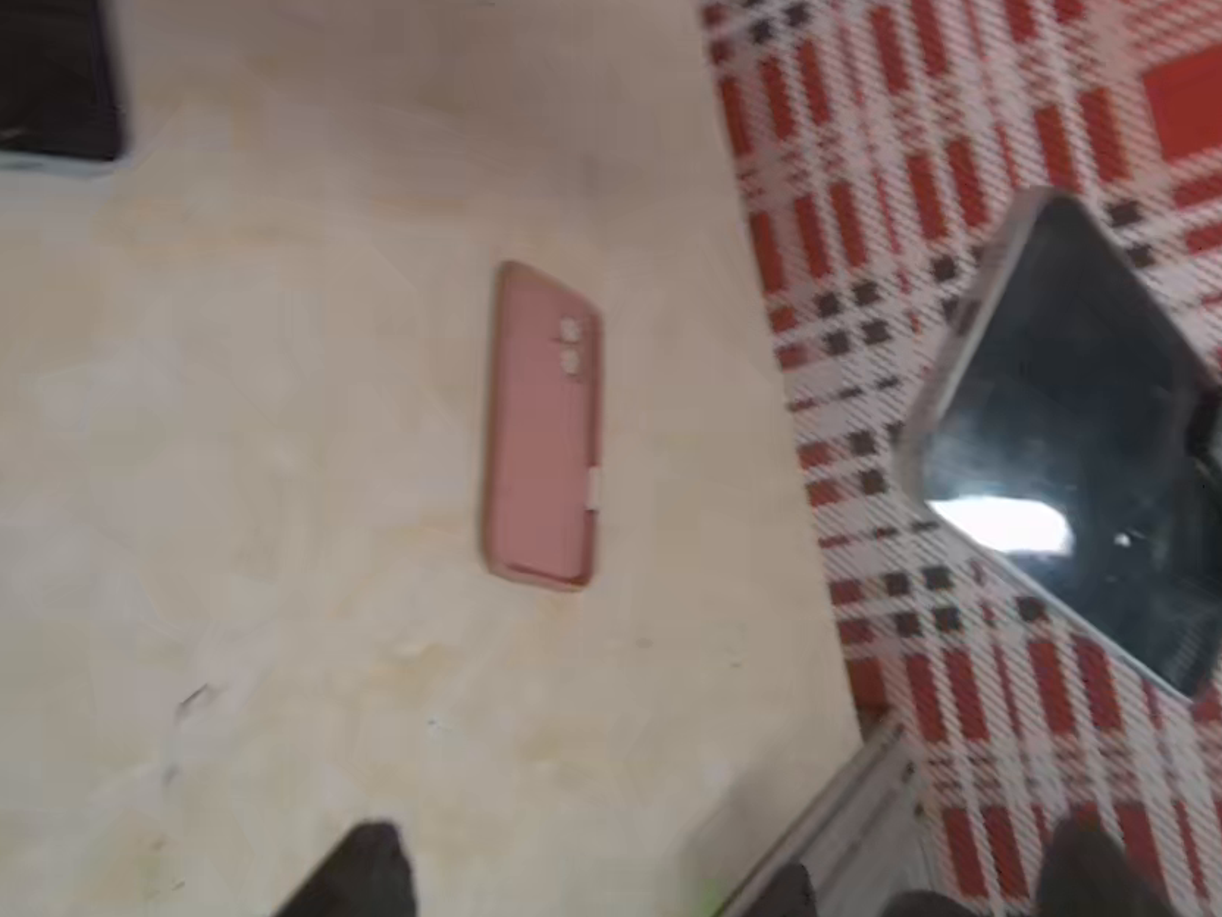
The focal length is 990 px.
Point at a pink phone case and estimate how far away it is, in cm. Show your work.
Location: (548, 329)
Endpoints: (537, 582), (551, 280)
Apparent size = √((551 - 537)² + (582 - 280)²) = 302 px
Actual size ≈ 15.2 cm
Distance = focal length · actual size / apparent size = 990 · 15.2 / 302 = 49.8 cm
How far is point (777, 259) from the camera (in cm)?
84.0
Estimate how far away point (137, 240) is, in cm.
35.1
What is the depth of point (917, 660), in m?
0.796
